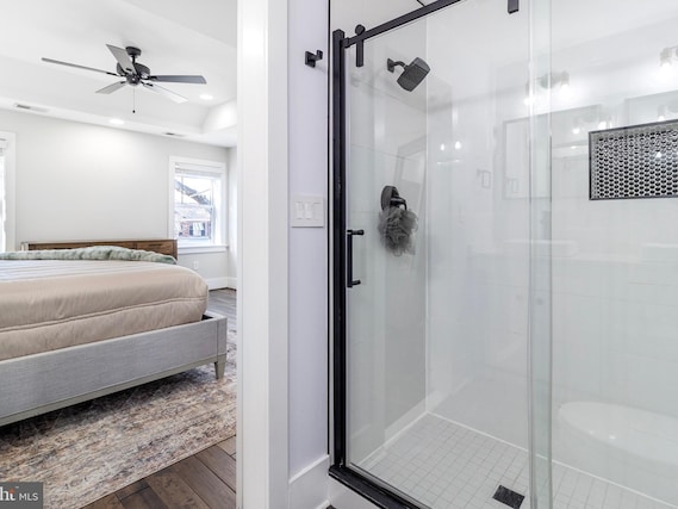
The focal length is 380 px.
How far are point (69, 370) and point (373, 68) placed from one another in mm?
2220

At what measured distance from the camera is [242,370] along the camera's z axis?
1444 millimetres

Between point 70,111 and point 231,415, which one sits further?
point 70,111

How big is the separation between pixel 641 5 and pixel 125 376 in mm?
3169

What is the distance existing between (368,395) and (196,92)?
4.24m

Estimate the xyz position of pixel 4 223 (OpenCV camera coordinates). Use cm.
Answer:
(-369, -34, 424)

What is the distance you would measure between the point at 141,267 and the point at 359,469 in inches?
81.6

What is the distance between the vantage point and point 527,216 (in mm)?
1674

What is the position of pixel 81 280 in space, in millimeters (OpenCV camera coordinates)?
(-1513, 154, 2261)

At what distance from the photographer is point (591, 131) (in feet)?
5.38

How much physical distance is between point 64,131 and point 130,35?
7.14 ft

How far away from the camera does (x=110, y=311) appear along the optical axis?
229 centimetres

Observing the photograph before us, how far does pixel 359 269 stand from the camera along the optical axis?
169 cm

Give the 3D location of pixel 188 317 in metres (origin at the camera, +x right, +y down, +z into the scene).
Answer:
(-1.04, 0.44, 2.65)

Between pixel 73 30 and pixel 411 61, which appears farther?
pixel 73 30

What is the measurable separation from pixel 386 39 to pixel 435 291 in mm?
1239

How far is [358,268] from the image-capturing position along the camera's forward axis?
1680 mm

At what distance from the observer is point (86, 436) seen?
204 centimetres

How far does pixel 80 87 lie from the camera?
427cm

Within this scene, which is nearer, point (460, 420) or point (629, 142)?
point (629, 142)

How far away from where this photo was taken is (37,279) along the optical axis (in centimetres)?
216

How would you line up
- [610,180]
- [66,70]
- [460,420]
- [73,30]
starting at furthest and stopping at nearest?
1. [66,70]
2. [73,30]
3. [460,420]
4. [610,180]

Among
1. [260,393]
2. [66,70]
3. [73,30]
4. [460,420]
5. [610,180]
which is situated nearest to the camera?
[260,393]
